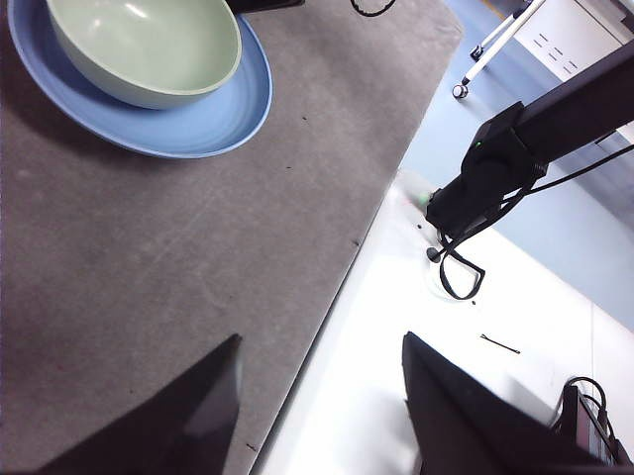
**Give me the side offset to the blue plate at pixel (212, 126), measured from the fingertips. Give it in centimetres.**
About 11.0cm left, I think.

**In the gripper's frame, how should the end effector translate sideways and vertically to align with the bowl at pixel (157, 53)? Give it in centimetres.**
The gripper should go 15.6cm left and 8.4cm up.

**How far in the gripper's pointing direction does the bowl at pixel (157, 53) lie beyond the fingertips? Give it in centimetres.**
34.7cm from the fingertips.

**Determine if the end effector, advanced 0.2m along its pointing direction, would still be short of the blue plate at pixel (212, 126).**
yes

